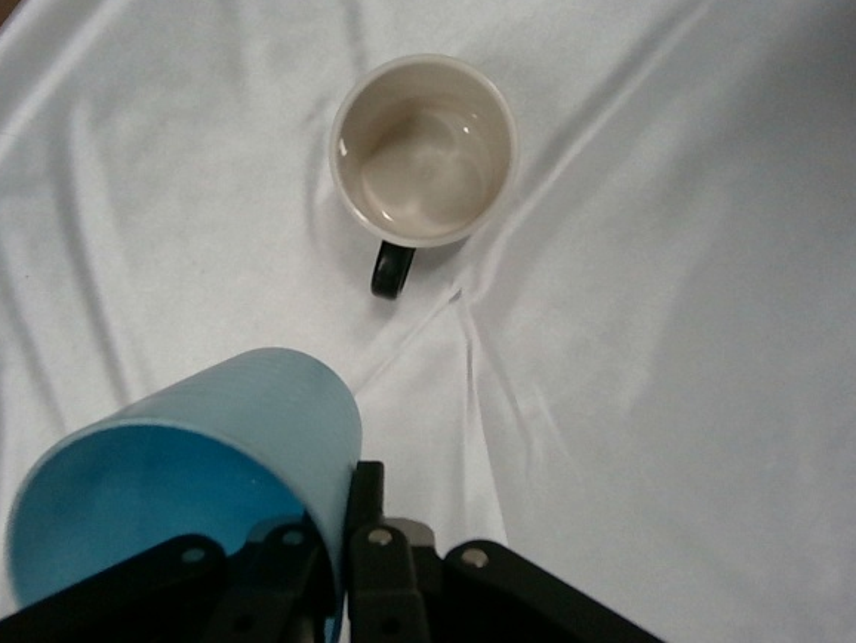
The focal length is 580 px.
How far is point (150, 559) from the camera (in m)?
0.108
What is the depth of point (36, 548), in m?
0.137
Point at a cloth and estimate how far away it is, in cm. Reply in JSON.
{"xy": [604, 387], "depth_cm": 36.6}
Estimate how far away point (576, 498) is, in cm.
37.2
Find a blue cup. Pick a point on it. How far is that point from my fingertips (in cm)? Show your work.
Where the fingertips would meet: at (350, 511), depth ≈ 16.4 cm
Blue cup: at (252, 442), depth ≈ 12.2 cm
Forward = object depth − fingertip depth = 12.2 − 16.4 = -4.2 cm
Right of the fingertips ≈ -1.8 cm
Down from the fingertips ≈ -3.1 cm
Distance = √(forward² + right² + down²) = √((-4.2)² + (-1.8)² + (-3.1)²) = 5.5 cm
